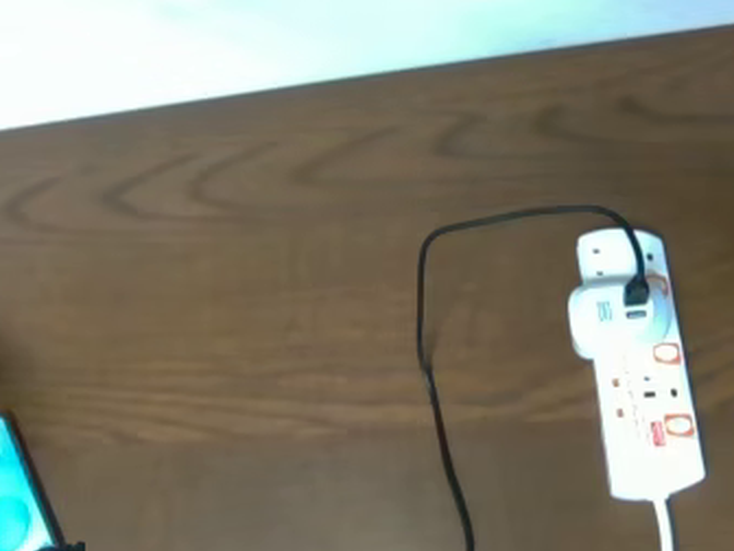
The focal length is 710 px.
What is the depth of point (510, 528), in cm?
52.3
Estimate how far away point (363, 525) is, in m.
0.544
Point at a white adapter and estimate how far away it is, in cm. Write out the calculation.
Position in the image: (628, 340)
Endpoints: (606, 231), (658, 499)
Size in pixels = √((658 - 606)² + (499 - 231)²) = 273 px
True size ≈ 20.7 cm
Depth = focal length × true size / size in pixels = 710 × 20.7 / 273 = 53.8 cm
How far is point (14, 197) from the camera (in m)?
0.734
